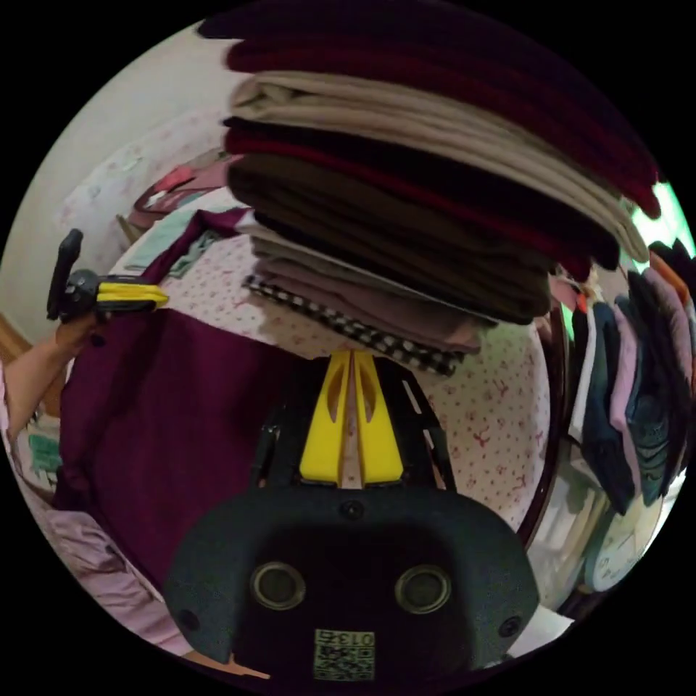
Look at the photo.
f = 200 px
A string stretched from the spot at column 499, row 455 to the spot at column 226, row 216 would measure 72.1 centimeters.
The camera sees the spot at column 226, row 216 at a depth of 37.6 centimeters.
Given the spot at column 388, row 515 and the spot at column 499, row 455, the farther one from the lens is the spot at column 499, row 455.
